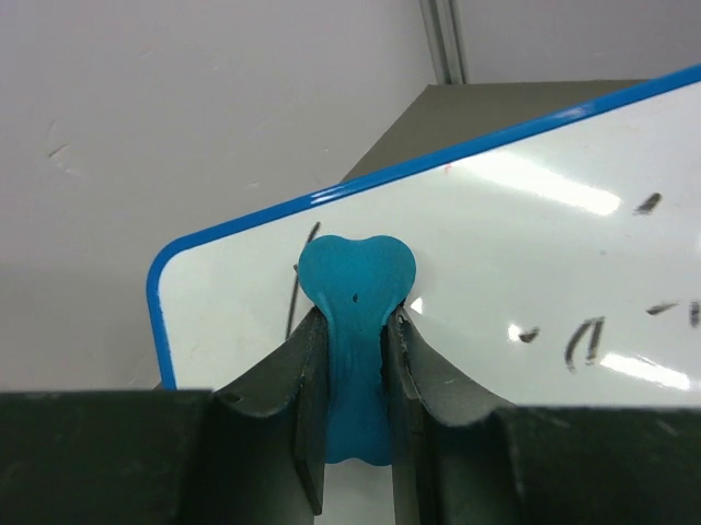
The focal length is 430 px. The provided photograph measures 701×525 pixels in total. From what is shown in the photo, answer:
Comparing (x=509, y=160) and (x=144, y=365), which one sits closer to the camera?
(x=509, y=160)

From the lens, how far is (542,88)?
1.477 ft

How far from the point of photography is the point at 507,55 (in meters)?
0.502

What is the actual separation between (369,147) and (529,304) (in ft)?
1.221

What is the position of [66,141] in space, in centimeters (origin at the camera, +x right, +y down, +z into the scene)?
(-17.8, -7.5, 25.9)

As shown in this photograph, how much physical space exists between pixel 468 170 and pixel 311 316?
0.250ft

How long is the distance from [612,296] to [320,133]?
33.8 centimetres

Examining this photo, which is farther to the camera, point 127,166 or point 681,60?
point 681,60

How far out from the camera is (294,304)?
160 mm

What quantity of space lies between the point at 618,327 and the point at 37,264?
30.8cm

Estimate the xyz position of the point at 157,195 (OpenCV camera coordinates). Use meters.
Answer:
(-0.145, -0.050, 0.310)

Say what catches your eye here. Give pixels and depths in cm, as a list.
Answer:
- eraser (356,275): 12.6 cm

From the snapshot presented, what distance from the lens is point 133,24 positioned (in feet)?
0.895

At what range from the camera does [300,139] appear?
40.1 cm

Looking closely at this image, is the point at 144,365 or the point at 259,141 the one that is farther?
the point at 259,141

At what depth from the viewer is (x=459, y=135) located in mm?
441

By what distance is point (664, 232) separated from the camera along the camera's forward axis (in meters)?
0.133

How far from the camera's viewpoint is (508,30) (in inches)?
18.94
